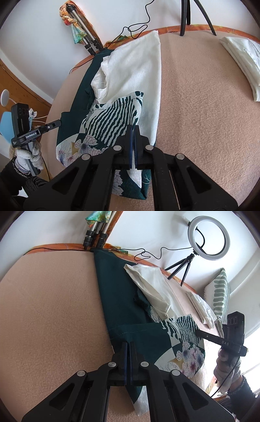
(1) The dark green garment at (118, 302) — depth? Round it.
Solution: ~0.19 m
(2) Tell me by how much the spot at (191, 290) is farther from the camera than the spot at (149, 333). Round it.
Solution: ~0.49 m
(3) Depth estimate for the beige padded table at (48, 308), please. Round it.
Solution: ~0.13 m
